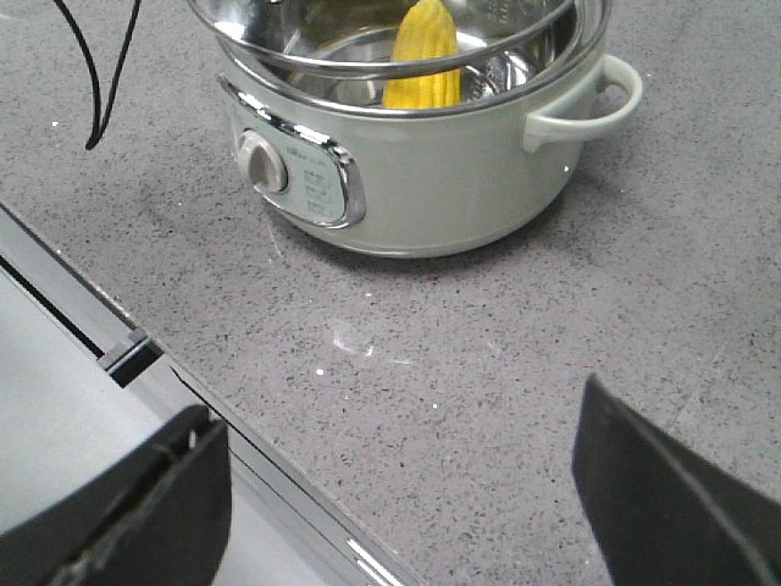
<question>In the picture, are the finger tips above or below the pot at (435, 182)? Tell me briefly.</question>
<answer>In the picture, the finger tips are below the pot at (435, 182).</answer>
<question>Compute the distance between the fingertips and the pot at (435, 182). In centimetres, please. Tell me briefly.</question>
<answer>Around 23 centimeters to the pot at (435, 182).</answer>
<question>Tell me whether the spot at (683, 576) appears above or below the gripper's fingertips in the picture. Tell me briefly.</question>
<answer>The spot at (683, 576) appears below the gripper's fingertips in the picture.</answer>
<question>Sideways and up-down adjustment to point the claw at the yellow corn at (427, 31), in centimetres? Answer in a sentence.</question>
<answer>Jog 2 centimeters right and 8 centimeters up.</answer>
